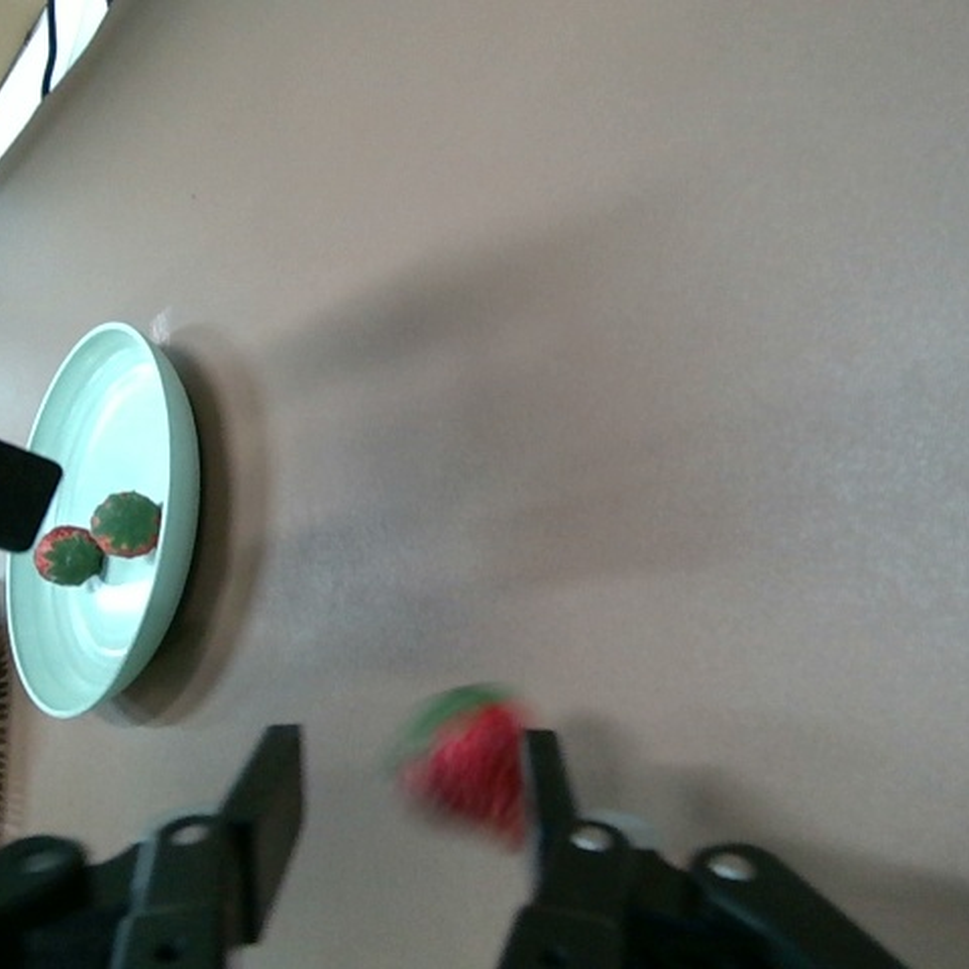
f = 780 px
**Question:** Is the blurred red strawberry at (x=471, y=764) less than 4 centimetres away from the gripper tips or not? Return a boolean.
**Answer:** True

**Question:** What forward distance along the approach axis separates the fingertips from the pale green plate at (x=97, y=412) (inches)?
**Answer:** 11.3 inches.

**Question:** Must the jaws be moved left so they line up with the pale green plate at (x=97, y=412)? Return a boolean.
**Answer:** True

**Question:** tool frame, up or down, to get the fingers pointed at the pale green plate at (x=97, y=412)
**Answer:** Up.

